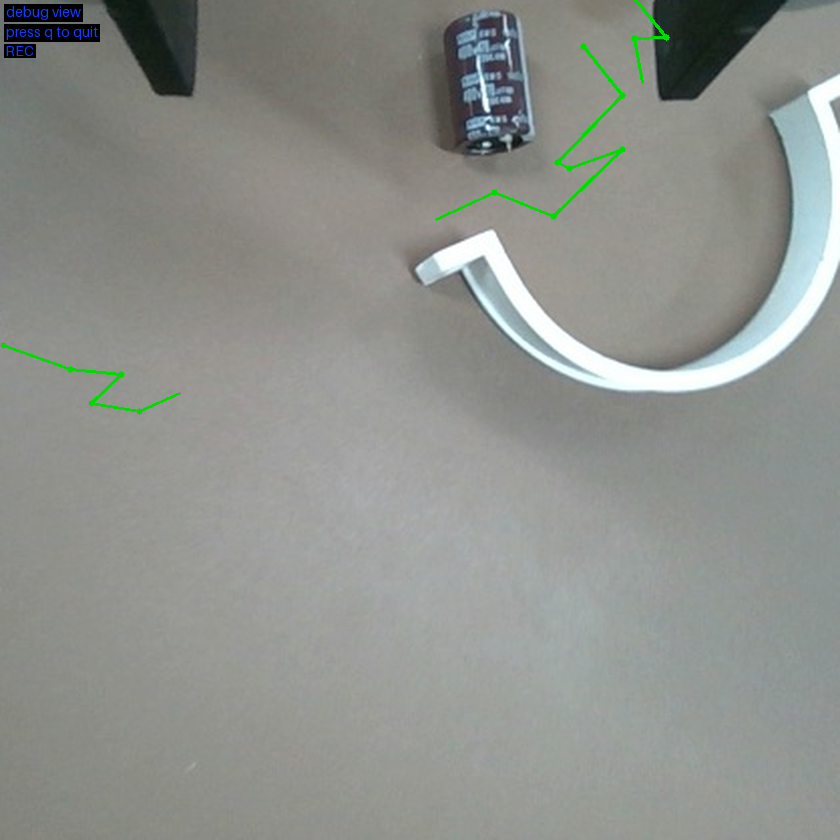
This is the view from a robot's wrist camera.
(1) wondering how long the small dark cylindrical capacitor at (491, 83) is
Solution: I'd put the small dark cylindrical capacitor at (491, 83) at 5.2 centimetres.
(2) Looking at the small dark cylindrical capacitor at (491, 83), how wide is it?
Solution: 2.8 centimetres wide.
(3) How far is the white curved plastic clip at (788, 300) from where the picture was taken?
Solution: 31.4 centimetres or so.
